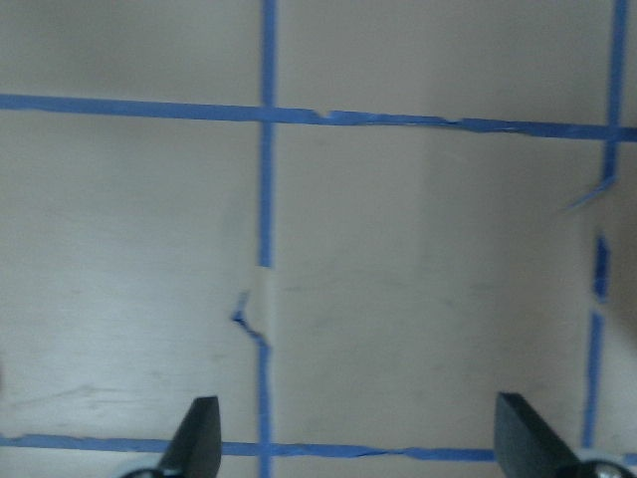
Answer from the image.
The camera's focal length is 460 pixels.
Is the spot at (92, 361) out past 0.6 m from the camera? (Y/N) N
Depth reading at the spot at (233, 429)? Close to 0.332 m.
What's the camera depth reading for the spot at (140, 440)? About 0.332 m from the camera.
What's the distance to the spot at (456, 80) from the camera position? 0.308 m from the camera.
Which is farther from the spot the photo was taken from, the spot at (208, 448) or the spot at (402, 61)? My answer is the spot at (402, 61).
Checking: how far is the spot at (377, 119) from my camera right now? The camera is 0.309 m from the spot at (377, 119).
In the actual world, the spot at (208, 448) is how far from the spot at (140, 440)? The distance is about 0.240 m.
